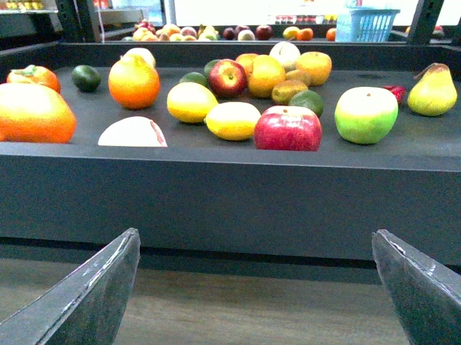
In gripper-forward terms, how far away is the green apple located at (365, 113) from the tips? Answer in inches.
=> 11.2 in
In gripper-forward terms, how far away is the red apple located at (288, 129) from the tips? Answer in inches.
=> 8.6 in
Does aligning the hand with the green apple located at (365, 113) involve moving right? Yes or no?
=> Yes
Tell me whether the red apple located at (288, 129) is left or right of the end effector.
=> Right
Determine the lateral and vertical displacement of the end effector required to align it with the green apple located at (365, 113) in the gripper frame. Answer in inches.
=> Right by 6.5 in, down by 1.8 in
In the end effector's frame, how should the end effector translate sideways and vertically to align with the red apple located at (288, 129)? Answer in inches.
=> Right by 2.1 in, down by 1.6 in
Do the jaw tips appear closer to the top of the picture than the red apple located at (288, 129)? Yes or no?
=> No
